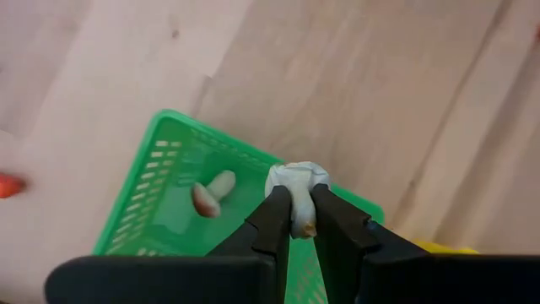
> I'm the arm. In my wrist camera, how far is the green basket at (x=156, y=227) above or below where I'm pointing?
6.6 centimetres down
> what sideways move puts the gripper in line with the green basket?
9.7 centimetres to the left
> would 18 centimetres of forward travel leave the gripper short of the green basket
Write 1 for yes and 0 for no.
0
